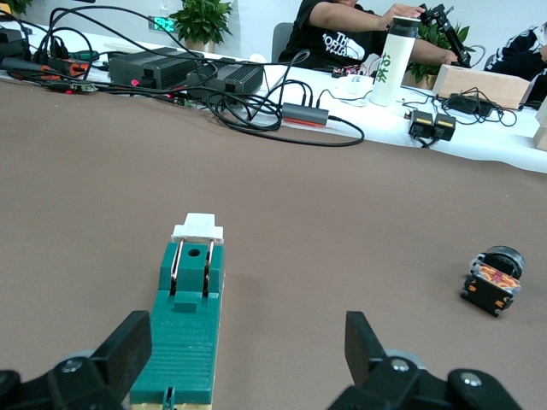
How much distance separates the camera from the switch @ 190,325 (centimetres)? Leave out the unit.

20.7

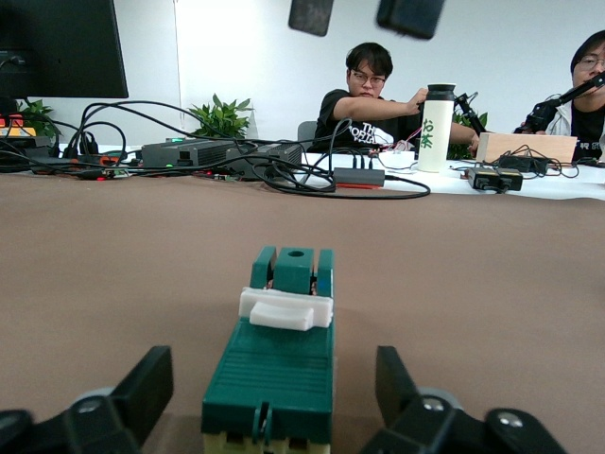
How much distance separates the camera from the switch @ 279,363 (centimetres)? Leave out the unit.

13.6

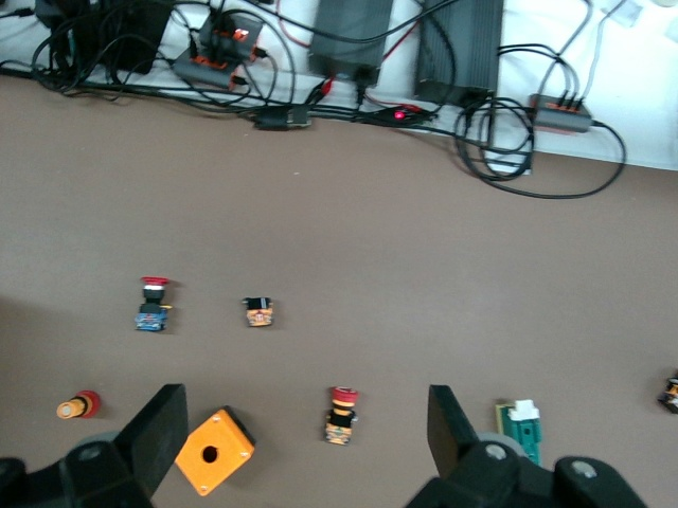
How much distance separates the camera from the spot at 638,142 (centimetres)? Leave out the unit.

71.1

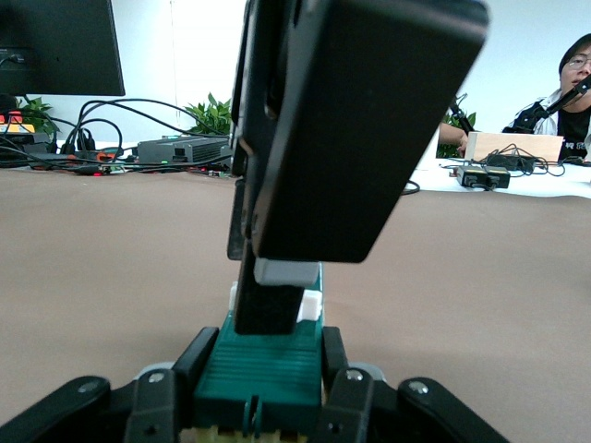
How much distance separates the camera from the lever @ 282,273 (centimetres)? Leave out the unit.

11.7

